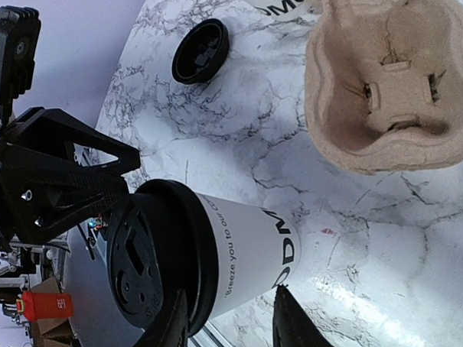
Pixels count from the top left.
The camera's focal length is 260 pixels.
Prompt: Towing the black lid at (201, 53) and the lidless white cup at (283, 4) away from the lens together, is the black lid the trailing one?
Response: no

Prompt: Dragging both straight at the camera, does the lidless white cup reach it after the black lid?
Response: no

Prompt: Packing a shelf left to right in the order shown in the photo, does the black lid go in after or before the lidless white cup?
Response: before

Prompt: If this photo were flipped vertically, top to bottom, would the black lid be on the left or right side of the lidless white cup?
Response: left

